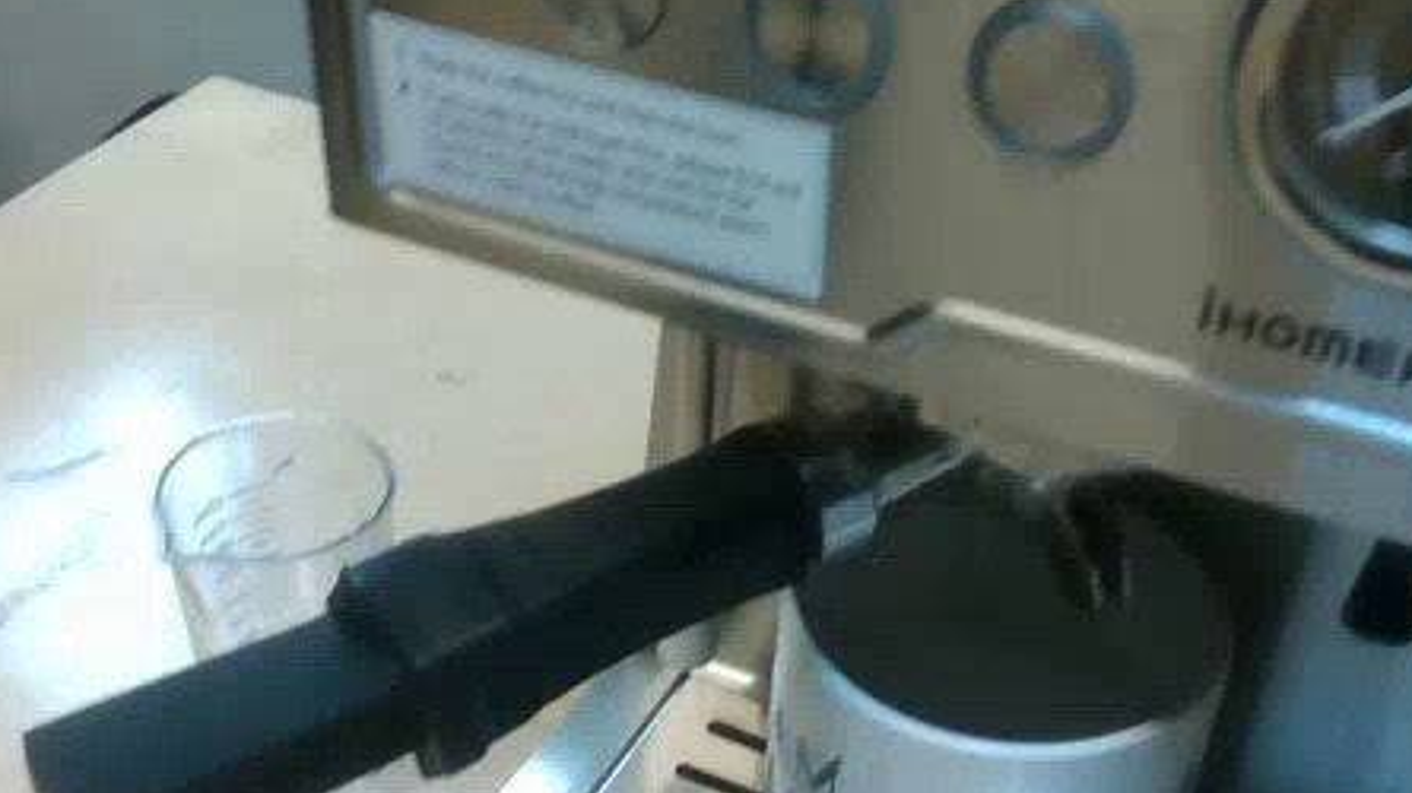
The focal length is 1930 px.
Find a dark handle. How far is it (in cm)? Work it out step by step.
Pixel: (452, 635)
Opposite edges: (397, 550), (492, 737)
Apparent size = sqrt((492 - 397)^2 + (737 - 550)^2) = 210 px
Real size ≈ 3.0 cm
Depth = focal length * real size / apparent size = 1930 * 3.0 / 210 = 27.6 cm
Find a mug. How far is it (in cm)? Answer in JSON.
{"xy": [994, 705], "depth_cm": 32.6}
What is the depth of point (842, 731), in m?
0.331
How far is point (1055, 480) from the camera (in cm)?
32.9
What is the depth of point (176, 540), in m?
0.413
